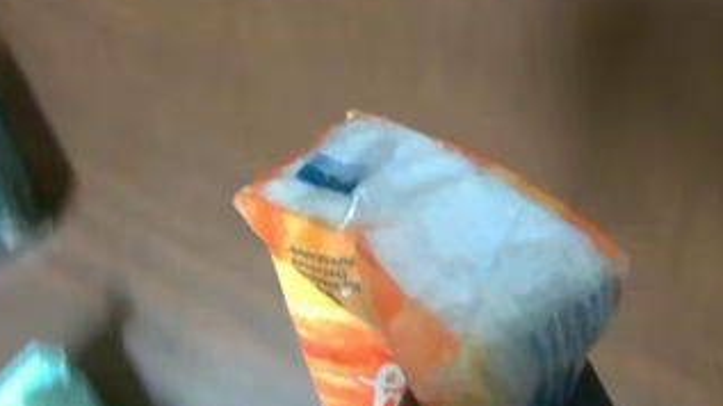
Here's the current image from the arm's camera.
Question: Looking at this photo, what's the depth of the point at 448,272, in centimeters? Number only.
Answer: 8.1

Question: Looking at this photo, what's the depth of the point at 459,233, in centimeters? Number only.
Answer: 8.6

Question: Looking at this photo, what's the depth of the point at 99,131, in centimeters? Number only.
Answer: 27.8

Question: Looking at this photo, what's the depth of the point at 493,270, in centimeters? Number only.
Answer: 8.0

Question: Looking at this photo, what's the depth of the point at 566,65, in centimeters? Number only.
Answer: 25.5

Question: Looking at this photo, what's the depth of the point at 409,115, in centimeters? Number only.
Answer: 26.3

